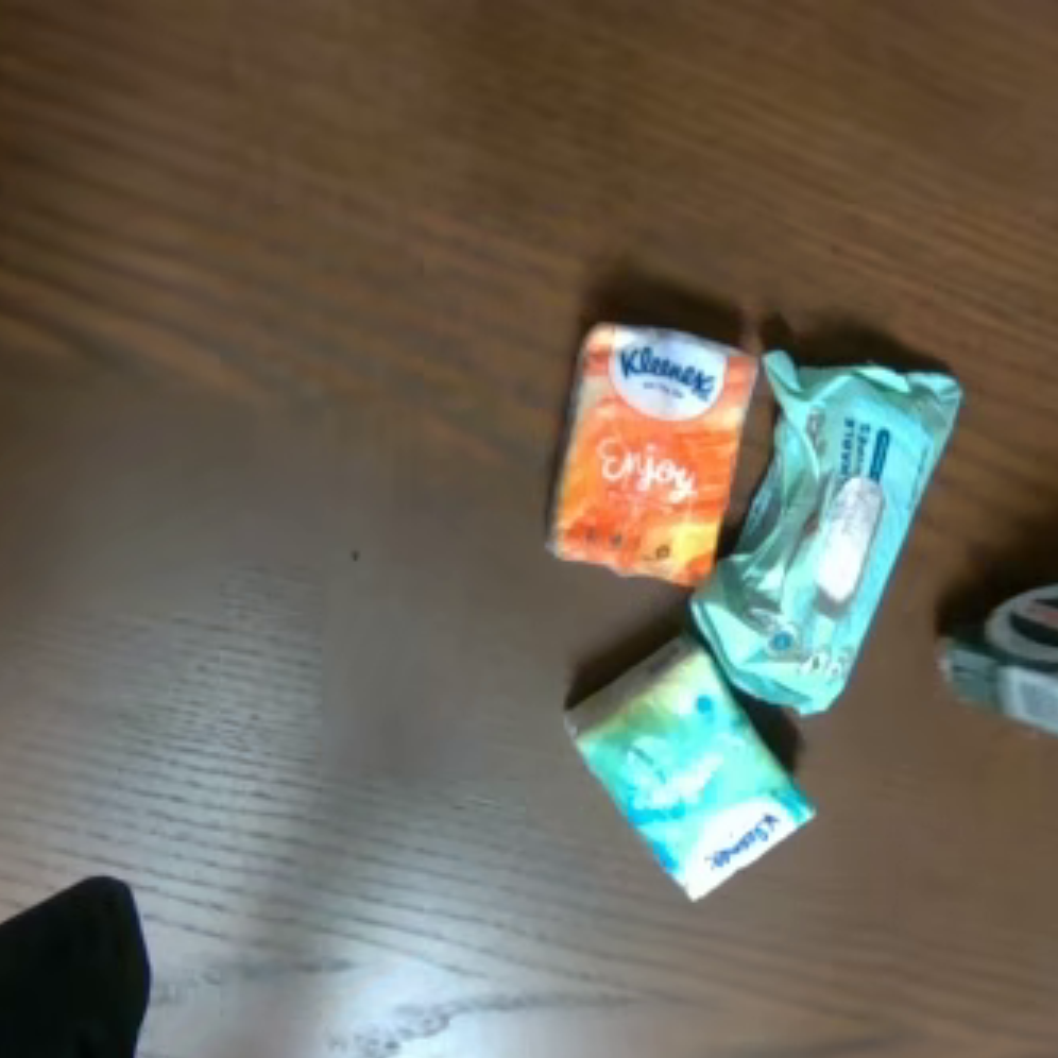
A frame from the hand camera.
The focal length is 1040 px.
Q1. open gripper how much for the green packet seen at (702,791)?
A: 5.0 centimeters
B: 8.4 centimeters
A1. A: 5.0 centimeters

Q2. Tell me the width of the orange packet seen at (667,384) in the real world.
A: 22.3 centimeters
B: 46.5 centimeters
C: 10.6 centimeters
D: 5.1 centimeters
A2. D: 5.1 centimeters

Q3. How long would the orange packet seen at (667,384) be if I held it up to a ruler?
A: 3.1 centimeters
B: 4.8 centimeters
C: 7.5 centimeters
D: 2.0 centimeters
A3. C: 7.5 centimeters

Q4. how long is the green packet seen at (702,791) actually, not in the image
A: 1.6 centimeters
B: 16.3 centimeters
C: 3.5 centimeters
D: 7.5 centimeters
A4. D: 7.5 centimeters

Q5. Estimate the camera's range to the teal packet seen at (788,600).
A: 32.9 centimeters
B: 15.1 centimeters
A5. A: 32.9 centimeters

